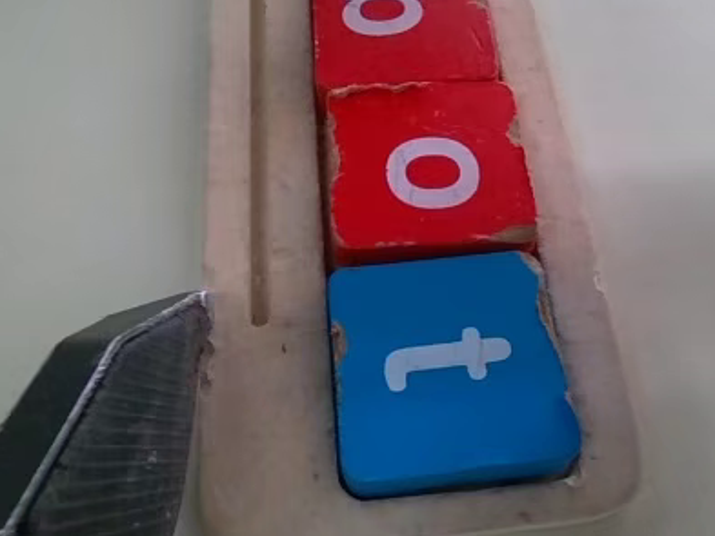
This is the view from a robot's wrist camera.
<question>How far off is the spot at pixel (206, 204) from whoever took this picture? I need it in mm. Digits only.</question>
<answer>113</answer>
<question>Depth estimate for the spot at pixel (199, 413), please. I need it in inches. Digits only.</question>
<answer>3.8</answer>
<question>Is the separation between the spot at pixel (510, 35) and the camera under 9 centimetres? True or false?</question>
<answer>False</answer>
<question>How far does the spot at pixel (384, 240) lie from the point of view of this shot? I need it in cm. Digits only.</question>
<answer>10.0</answer>
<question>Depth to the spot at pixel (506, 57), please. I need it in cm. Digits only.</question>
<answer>12.4</answer>
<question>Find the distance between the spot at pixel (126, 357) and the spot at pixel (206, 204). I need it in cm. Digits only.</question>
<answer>4.2</answer>
